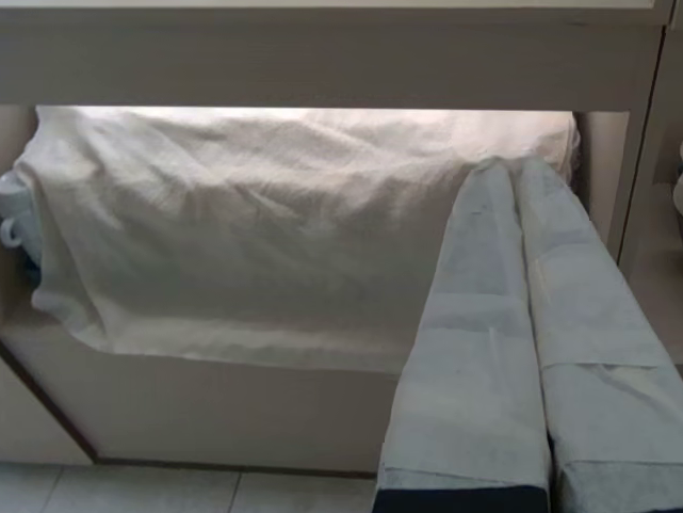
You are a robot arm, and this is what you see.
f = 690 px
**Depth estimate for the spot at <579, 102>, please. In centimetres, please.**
58.3 centimetres

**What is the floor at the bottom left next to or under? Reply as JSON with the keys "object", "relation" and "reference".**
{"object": "tiled floor", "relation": "under", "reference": "furniture unit"}

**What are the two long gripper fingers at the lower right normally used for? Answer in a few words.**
Grasping and holding things

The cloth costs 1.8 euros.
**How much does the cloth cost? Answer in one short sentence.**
The cloth costs 1.8 euros.

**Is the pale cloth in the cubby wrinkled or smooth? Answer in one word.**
Wrinkled

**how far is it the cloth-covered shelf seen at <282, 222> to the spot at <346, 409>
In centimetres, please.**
31.5 centimetres

